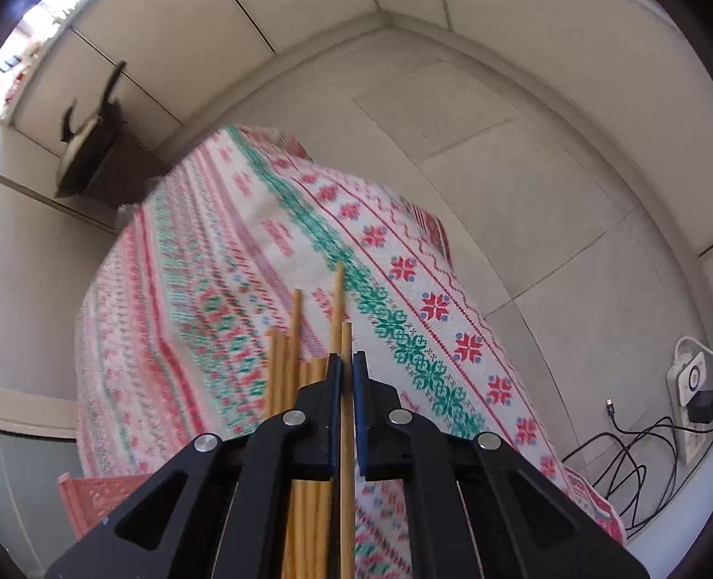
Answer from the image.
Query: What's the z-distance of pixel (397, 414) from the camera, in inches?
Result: It's roughly 3.1 inches from the lens.
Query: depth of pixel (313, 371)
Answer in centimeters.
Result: Roughly 15.6 centimeters from the viewpoint.
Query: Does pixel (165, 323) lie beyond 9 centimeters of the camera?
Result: yes
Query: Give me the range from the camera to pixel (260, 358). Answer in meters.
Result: The depth is 0.174 meters.
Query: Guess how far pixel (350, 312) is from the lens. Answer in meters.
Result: It's roughly 0.164 meters from the lens.
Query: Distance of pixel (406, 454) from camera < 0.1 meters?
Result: yes
